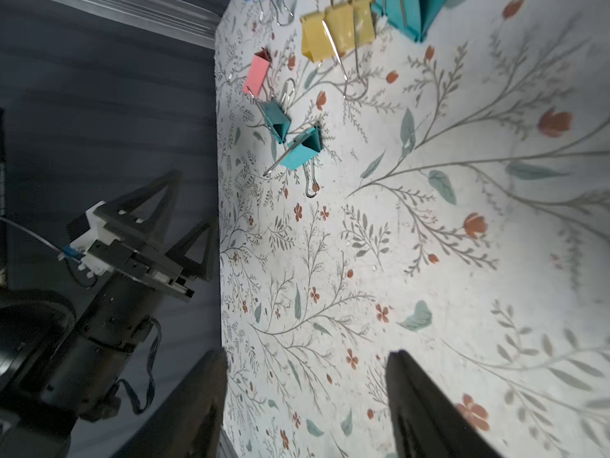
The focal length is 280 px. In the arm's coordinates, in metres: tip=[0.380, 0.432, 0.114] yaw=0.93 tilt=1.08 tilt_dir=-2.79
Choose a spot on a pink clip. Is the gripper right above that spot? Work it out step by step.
Pink clip: at (259, 66)
Where the gripper would land: (467, 312)
Offset right in the picture ≈ -0.225 m
Offset up in the picture ≈ 0.218 m
Picture right, in the arm's axes = (cos(yaw), sin(yaw)) = (cos(0.93), sin(0.93)) = (0.598, 0.802)
Picture up, in the arm's axes = (-sin(yaw), cos(yaw)) = (-0.802, 0.598)
Move = offset right × picture right + offset up × picture up = -0.225 × (0.598, 0.802) + 0.218 × (-0.802, 0.598) = (-0.309, -0.050) m
Goal = tip + move = (0.380, 0.432) + (-0.309, -0.050) = (0.071, 0.382) m
Distance to move = √((-0.309)² + (-0.050)²) = 0.313 m
Lined up (within 0.02 m)? 0.313 ≥ 0.02, so no
